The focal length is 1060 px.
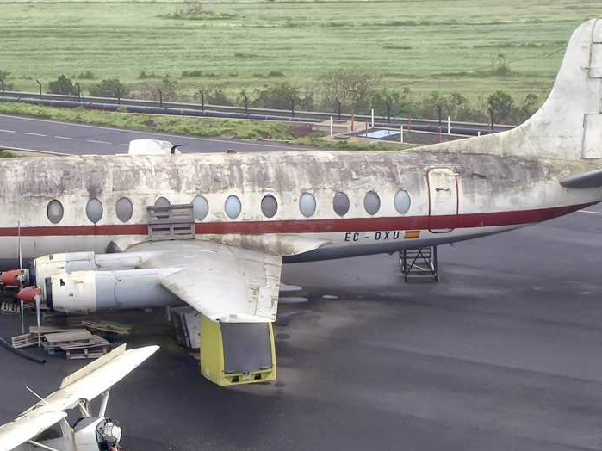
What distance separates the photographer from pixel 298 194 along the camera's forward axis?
32.5 metres

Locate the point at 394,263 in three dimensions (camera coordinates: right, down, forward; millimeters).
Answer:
(3328, 1366, 38197)

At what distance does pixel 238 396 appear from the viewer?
86.4 ft

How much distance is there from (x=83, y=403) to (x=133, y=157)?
13261mm

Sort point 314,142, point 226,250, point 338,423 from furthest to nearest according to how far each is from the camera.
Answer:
point 314,142
point 226,250
point 338,423

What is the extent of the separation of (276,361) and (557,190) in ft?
38.0

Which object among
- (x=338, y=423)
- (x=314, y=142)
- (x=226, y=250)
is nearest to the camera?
(x=338, y=423)

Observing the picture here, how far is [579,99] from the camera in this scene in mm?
35248

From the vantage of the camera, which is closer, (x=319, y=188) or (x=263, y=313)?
(x=263, y=313)

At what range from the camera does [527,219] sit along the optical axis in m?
34.4

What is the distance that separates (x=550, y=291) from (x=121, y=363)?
1741cm

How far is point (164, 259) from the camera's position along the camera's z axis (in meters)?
29.1

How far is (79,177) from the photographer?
31696 millimetres

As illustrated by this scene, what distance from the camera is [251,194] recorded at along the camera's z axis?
32141 mm

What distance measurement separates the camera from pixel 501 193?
111 ft

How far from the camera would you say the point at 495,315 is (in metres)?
32.8

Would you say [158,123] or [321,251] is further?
[158,123]

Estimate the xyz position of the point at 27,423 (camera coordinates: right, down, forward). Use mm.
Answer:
(-5221, 3806, 19980)

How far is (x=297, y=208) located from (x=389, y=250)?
12.0ft

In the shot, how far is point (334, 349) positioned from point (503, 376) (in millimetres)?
4704

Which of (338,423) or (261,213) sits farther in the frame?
(261,213)

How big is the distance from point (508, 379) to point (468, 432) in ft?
12.1

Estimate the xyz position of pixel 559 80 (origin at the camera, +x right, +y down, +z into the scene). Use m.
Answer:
(8.38, -4.73, 35.36)
